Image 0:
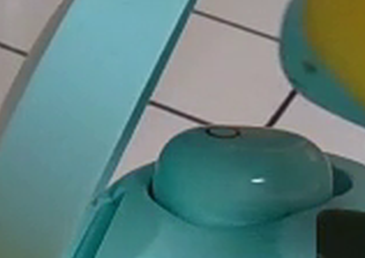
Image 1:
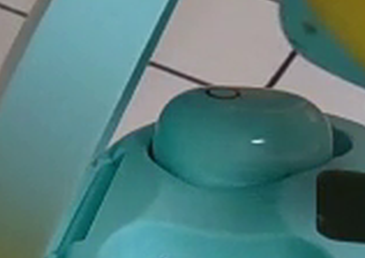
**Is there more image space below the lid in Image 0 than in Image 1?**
no

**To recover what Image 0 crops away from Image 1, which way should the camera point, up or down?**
down

